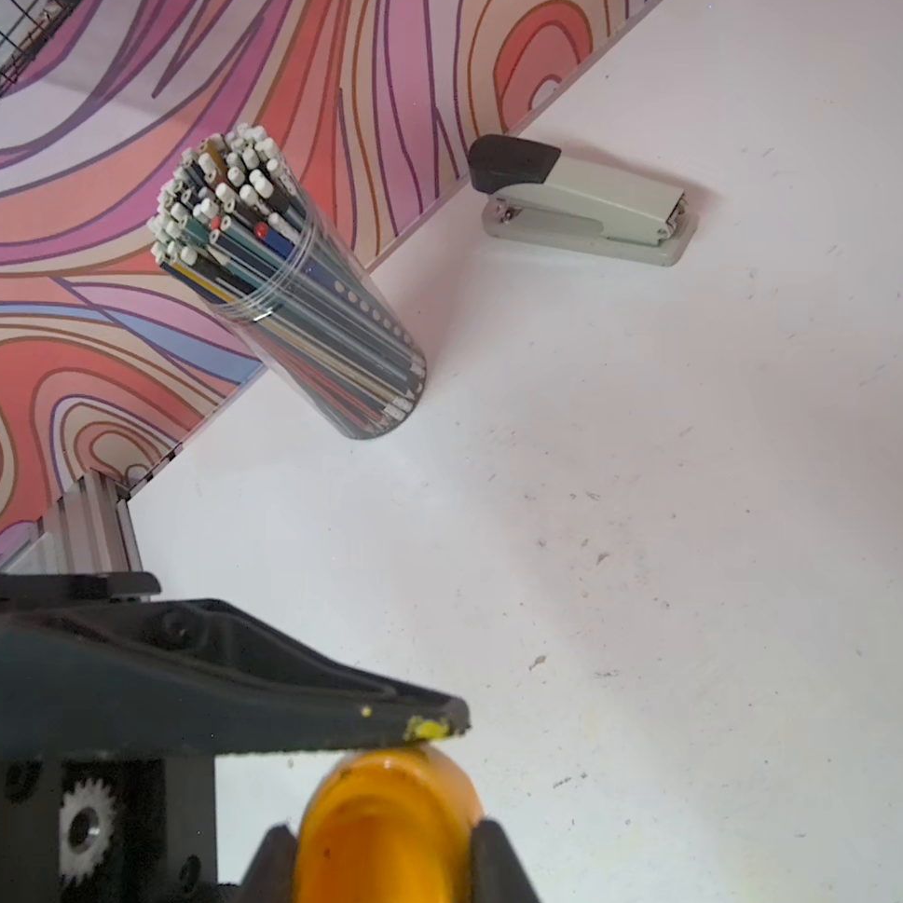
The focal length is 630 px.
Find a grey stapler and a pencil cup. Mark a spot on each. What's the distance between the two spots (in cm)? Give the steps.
Grey stapler: at (560, 201), depth ≈ 40.5 cm
Pencil cup: at (318, 325), depth ≈ 36.9 cm
Offset across the image ≈ 17.5 cm
Depth offset = 40.5 − 36.9 = 3.6 cm
Distance = √(offset across the image² + depth offset²) = √(17.5² + 3.6²) = 17.9 cm
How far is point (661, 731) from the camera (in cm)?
29.9
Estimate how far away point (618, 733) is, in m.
0.31
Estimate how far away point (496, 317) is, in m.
0.44
